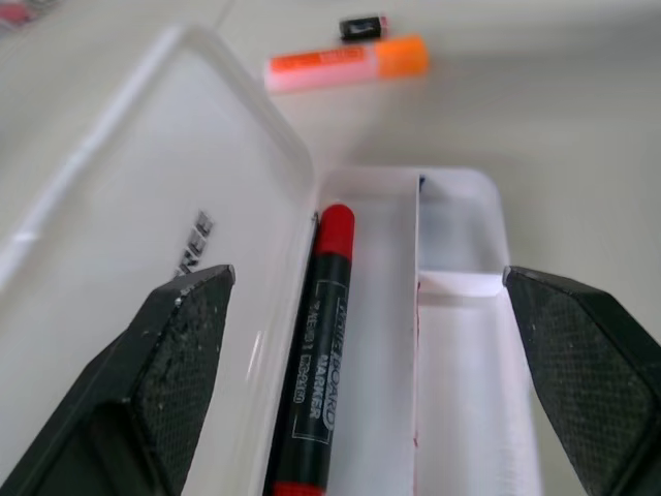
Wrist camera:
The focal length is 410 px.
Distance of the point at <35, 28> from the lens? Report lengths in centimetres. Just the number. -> 38.1
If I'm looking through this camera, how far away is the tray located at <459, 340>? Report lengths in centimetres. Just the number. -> 16.4
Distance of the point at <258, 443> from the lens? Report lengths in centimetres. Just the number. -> 13.4
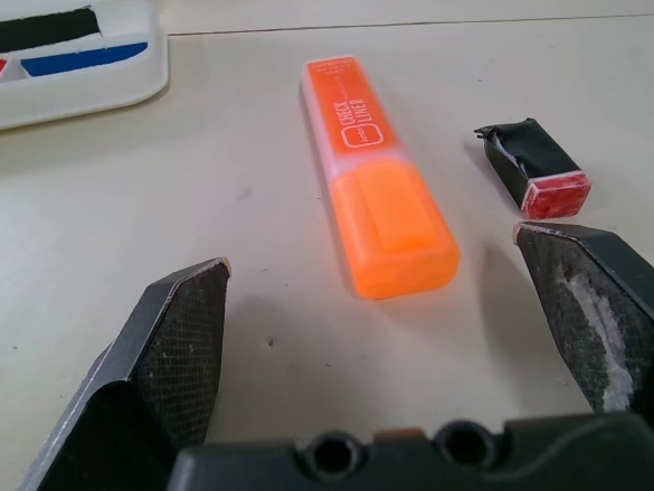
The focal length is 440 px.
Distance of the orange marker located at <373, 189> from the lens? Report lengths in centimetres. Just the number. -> 11.4
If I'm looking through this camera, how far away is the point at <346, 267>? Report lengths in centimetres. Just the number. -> 11.8
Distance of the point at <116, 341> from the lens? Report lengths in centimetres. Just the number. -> 6.5
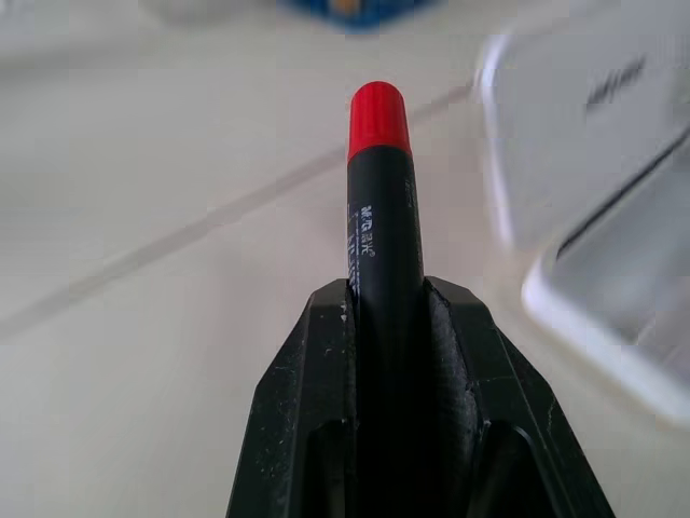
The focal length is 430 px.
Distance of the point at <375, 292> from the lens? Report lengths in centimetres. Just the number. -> 8.4
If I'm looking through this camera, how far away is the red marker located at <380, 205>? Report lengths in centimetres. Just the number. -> 9.7
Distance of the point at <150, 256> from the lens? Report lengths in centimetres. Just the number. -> 22.7
